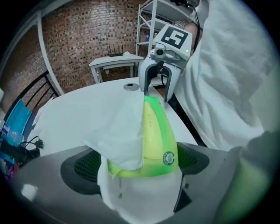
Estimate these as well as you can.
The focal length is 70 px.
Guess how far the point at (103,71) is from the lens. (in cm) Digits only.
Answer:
130.2
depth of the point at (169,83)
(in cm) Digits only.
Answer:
15.0
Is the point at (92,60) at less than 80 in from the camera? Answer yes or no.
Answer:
Yes.
